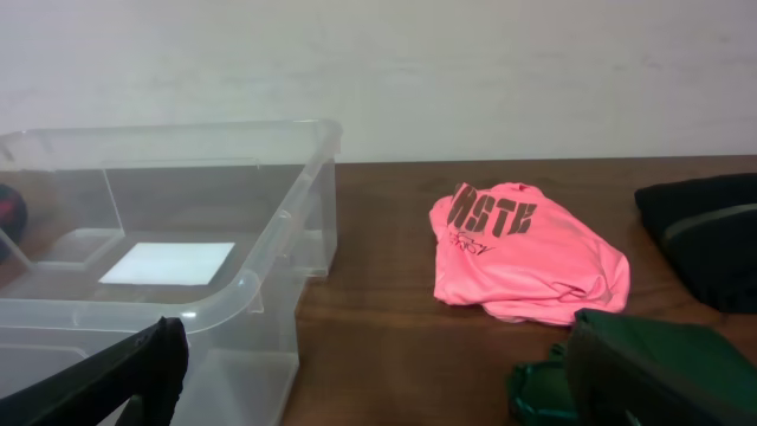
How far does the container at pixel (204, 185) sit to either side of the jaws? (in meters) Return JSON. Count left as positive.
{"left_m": 0.193}
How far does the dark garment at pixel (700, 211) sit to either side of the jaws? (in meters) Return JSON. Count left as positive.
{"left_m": -0.308}
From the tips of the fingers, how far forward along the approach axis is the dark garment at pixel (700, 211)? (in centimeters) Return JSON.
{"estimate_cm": 25.9}
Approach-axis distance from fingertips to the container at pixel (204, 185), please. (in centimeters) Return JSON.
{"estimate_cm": 32.7}
